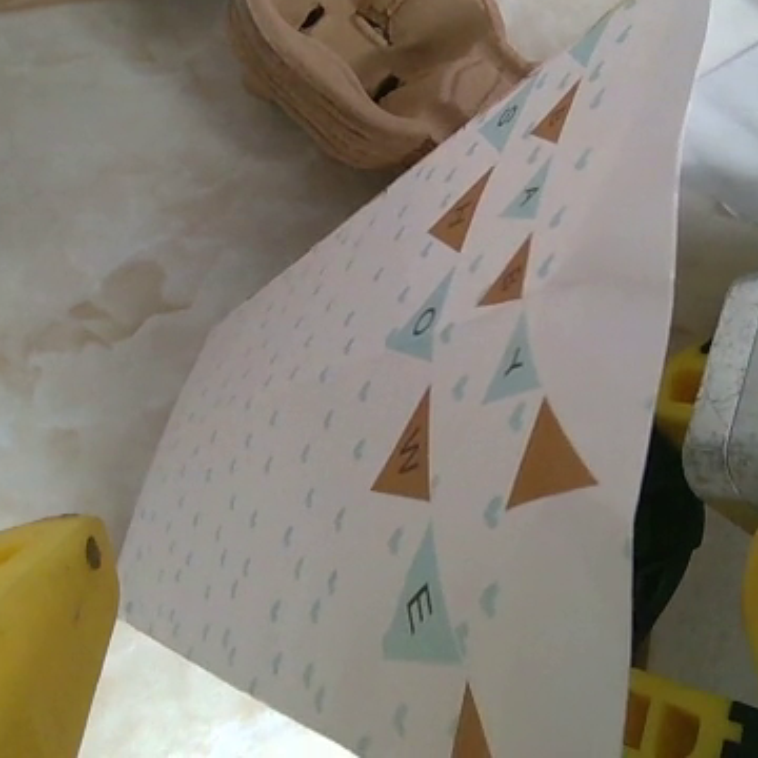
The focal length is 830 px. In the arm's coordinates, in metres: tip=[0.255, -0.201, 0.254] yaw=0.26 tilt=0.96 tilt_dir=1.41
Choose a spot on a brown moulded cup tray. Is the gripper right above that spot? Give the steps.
Brown moulded cup tray: at (365, 24)
Going straight down, the gripper lands at: (160, 577)
Error right in the picture ≈ 0.081 m
Error up in the picture ≈ 0.240 m
Picture right, in the arm's axes = (cos(yaw), sin(yaw)) = (cos(0.26), sin(0.26)) = (0.966, 0.257)
Picture up, in the arm's axes = (-sin(yaw), cos(yaw)) = (-0.257, 0.966)
Move = error right × picture right + error up × picture up = 0.081 × (0.966, 0.257) + 0.240 × (-0.257, 0.966) = (0.017, 0.253) m
Goal = tip + move = (0.255, -0.201) + (0.017, 0.253) = (0.272, 0.052) m
Distance to move = √(0.017² + 0.253²) = 0.254 m
Lined up (within 0.02 m)? 0.254 ≥ 0.02, so no
